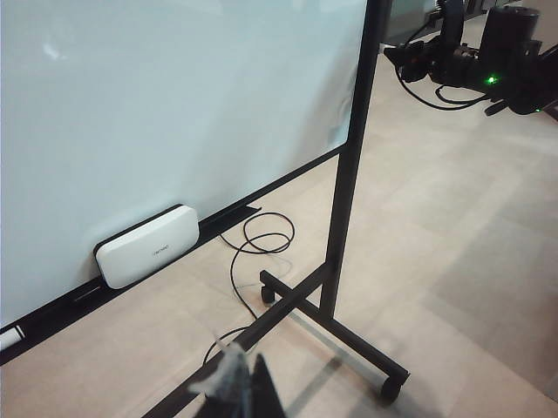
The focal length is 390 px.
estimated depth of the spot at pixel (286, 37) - 543 mm.
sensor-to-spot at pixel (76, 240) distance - 436 mm.
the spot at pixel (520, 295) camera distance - 1385 mm.
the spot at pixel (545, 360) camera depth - 1179 mm.
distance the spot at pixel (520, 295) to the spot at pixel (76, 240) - 1435 mm.
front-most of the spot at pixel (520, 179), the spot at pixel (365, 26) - The spot at pixel (365, 26).
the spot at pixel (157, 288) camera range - 1385 mm.
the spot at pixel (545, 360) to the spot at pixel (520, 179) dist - 1100 mm.
